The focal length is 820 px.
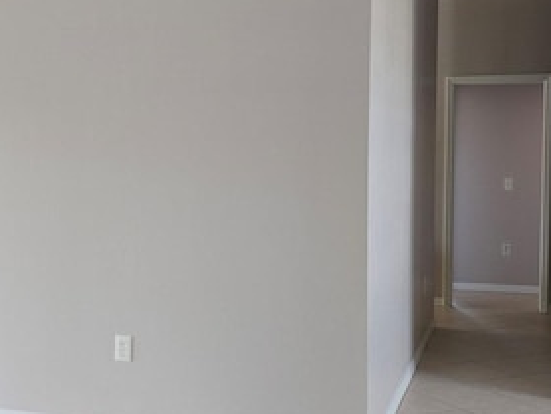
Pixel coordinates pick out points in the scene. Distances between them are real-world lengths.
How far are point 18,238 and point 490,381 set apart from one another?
2.79 metres

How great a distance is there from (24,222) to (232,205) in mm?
1023

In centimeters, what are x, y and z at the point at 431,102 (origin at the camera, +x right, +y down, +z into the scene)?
(108, -74, 596)

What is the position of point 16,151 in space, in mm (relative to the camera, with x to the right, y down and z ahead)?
(-1213, -260, 3760)

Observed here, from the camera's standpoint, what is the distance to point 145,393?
3.65m

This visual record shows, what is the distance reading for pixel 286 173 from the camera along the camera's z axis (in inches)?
136

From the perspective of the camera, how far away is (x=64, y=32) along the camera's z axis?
368cm

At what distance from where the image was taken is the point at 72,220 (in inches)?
146

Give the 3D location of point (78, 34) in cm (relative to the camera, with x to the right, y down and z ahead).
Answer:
(-89, -78, 366)

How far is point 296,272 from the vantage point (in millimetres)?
3457

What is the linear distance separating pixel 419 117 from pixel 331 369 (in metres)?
2.25

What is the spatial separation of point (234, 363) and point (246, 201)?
0.70 meters

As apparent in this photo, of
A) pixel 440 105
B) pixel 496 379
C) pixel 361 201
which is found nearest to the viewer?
pixel 361 201

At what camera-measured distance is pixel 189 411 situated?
11.8ft

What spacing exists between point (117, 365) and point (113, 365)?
0.06 feet

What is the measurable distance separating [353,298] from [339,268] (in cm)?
13

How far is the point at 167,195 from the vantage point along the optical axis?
3.58 metres

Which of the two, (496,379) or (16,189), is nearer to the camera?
(16,189)

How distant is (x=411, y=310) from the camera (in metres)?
4.94

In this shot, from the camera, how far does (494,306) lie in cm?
739

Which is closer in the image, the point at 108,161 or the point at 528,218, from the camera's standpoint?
the point at 108,161

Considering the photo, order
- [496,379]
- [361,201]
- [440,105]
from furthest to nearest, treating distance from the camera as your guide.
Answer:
[440,105] → [496,379] → [361,201]
